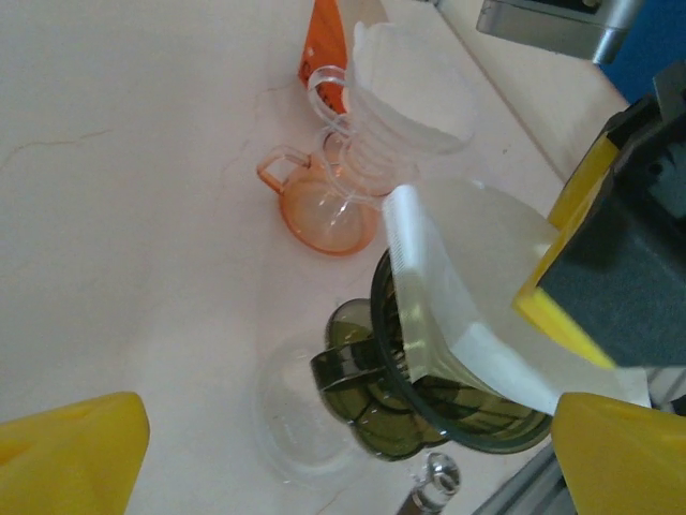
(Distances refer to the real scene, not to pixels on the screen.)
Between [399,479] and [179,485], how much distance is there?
0.544 feet

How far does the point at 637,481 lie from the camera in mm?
68

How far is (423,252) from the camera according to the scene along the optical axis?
6.31 inches

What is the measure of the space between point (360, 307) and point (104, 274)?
19.6 centimetres

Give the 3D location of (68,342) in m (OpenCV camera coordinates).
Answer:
(-0.184, 0.057, 0.279)

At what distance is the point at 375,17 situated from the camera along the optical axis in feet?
1.40

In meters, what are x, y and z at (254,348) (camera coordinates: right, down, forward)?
(-0.070, 0.072, 0.333)

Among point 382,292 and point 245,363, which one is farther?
point 245,363

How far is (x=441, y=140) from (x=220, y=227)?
20.4 centimetres

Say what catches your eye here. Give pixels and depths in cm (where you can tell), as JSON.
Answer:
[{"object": "orange plastic dripper", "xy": [319, 211], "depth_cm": 41.5}, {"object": "clear ribbed dripper", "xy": [399, 118]}]

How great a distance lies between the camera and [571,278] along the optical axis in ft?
0.40

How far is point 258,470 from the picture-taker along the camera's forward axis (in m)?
0.29

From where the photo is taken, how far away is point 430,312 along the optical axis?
0.16 metres

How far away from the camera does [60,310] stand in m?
0.29

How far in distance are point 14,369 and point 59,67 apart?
274 mm

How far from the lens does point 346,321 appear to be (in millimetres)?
247

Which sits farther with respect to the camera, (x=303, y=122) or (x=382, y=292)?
(x=303, y=122)

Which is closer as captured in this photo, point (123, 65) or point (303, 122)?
point (123, 65)
